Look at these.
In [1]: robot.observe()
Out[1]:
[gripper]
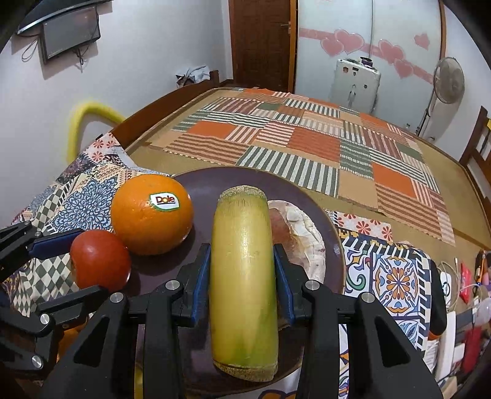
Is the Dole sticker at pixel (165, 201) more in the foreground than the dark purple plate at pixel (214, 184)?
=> yes
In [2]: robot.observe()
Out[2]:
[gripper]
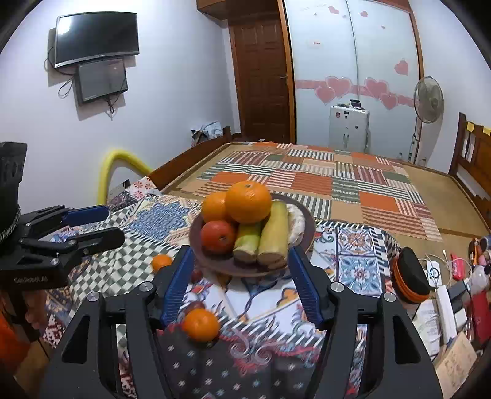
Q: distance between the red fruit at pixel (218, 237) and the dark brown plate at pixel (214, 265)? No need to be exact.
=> 0.04 m
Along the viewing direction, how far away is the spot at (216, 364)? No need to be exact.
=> 0.14 m
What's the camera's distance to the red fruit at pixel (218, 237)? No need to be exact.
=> 0.24 m
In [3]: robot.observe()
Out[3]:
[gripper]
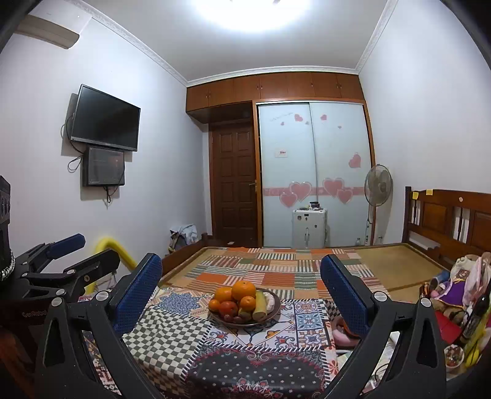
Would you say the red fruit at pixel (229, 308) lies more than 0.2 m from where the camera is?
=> yes
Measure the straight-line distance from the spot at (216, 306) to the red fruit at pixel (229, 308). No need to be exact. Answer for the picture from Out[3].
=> 0.04 m
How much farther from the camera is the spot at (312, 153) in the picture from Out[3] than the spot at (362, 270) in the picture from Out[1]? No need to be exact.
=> 2.04 m
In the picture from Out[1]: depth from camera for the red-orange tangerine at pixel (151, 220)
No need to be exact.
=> 0.11 m
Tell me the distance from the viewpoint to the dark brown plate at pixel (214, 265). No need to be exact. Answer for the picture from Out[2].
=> 0.24 m
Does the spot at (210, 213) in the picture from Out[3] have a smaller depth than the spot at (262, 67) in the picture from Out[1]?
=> no
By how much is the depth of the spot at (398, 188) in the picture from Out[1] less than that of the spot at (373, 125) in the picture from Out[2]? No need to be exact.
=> 1.05 m
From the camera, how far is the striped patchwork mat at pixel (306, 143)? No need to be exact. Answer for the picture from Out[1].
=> 0.60 m
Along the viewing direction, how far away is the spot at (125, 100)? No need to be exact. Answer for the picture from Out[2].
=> 1.11 m
